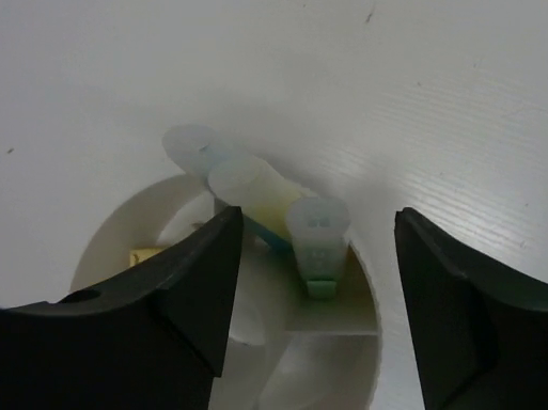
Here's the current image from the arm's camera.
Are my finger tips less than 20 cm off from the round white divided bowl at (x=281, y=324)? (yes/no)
yes

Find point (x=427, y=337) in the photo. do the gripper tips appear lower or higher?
higher

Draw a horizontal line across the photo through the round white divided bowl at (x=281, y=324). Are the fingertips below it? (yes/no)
no

